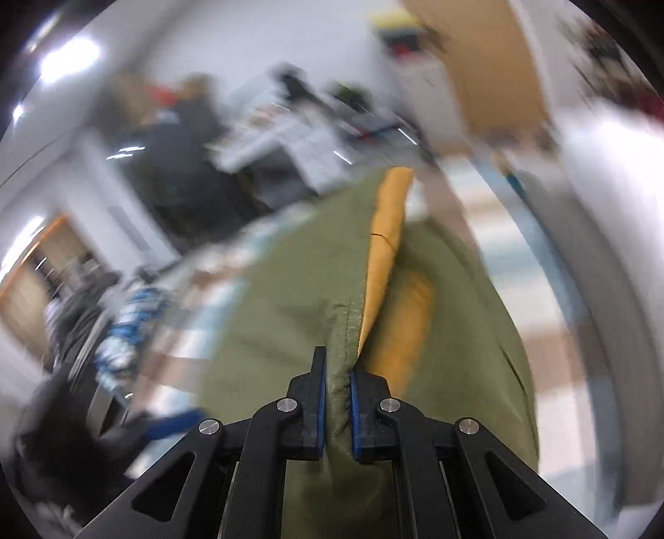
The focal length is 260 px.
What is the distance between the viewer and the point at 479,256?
10.27 inches

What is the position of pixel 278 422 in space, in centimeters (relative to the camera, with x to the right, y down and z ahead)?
(-1.9, 4.1, 6.7)

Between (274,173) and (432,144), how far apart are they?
1348mm

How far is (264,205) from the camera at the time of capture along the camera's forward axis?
6.432ft

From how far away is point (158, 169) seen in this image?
1728 millimetres

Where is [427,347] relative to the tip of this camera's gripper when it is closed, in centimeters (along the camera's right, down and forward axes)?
(6.2, 0.8, 4.4)

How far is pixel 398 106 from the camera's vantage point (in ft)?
4.93

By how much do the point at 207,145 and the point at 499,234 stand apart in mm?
2207

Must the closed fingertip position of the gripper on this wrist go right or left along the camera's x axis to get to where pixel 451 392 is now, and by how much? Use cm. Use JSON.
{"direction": "right", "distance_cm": 7.1}

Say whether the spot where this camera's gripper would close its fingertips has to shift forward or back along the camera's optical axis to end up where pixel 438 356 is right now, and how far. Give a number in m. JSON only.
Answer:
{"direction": "forward", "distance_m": 0.036}

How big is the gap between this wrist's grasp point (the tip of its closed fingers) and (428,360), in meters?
0.07

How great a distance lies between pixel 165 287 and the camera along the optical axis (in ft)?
1.67

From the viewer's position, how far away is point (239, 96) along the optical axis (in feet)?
5.21

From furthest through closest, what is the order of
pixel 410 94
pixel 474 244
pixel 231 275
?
pixel 410 94
pixel 231 275
pixel 474 244

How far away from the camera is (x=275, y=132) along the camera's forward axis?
1.46 meters

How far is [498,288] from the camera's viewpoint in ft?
0.73

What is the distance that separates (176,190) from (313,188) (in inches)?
50.85

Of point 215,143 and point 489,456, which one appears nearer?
point 489,456

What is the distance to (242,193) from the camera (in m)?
1.98

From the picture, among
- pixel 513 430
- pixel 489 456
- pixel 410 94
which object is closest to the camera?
pixel 489 456

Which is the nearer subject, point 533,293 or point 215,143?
point 533,293

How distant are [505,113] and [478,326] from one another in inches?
84.86

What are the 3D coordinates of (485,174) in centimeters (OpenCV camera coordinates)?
(25.9, -20.0, 37.0)

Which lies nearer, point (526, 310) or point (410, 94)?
point (526, 310)

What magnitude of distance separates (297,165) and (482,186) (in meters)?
1.56

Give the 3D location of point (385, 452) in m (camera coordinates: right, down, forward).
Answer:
(0.013, 0.049, 0.062)

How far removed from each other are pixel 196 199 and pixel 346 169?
55.81 inches
